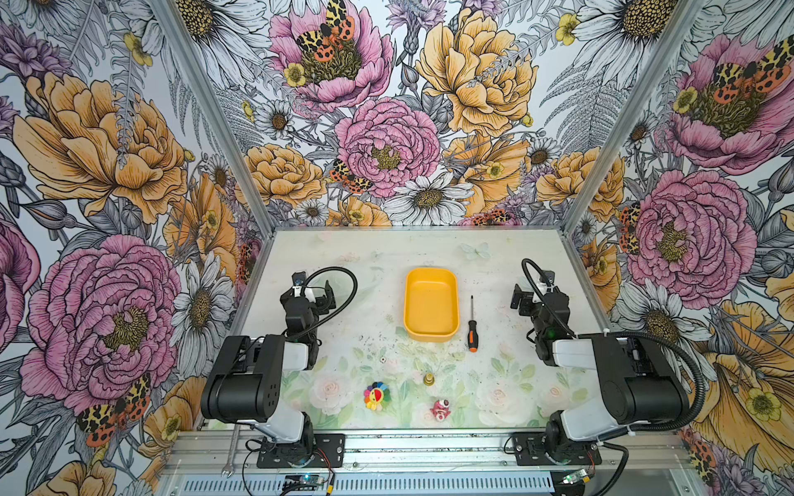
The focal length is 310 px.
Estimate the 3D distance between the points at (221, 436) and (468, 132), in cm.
108.1
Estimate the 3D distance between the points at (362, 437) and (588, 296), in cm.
84.0
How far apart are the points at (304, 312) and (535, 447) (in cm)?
63.4
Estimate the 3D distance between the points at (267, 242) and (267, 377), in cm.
89.6
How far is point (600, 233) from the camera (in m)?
1.083
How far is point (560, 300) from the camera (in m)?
0.740
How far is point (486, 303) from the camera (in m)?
1.031
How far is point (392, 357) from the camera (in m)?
0.909
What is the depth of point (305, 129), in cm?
96.6
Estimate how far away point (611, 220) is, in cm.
103.2
